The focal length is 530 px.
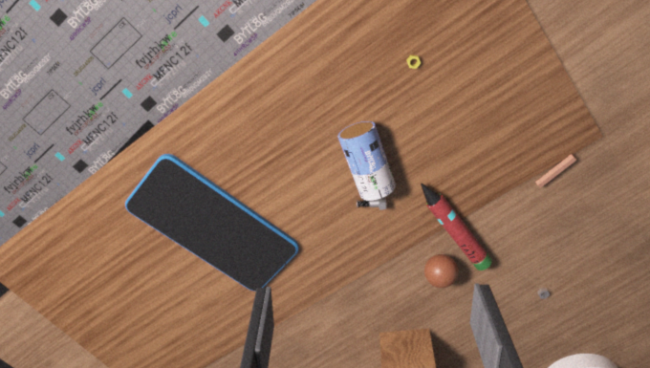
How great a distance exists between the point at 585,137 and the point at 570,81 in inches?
2.17

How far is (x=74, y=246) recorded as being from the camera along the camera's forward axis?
54.2 centimetres

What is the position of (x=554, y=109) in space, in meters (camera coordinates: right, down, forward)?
(0.197, -0.064, 0.449)

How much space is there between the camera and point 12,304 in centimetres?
58.6

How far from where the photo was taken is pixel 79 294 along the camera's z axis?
572 millimetres

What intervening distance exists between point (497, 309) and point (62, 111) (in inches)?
51.17

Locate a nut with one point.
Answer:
(415, 65)

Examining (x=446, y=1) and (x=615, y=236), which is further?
(x=615, y=236)

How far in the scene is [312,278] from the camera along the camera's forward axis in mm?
547

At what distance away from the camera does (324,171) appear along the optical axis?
1.602ft

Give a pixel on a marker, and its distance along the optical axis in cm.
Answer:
(456,228), 49.0 cm

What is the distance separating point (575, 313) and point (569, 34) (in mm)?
296

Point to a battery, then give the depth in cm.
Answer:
(367,161), 44.5 cm

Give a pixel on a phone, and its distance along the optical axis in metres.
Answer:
(210, 223), 0.511 metres

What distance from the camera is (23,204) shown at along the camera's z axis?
1383 millimetres

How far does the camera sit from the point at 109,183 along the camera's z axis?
1.660 ft

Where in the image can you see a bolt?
(374, 204)

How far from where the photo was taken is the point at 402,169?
48.3cm

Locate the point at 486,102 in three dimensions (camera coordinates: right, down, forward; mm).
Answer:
(138, -69, 449)

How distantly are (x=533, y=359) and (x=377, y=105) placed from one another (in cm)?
34.8

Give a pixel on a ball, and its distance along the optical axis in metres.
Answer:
(441, 270), 0.502 metres
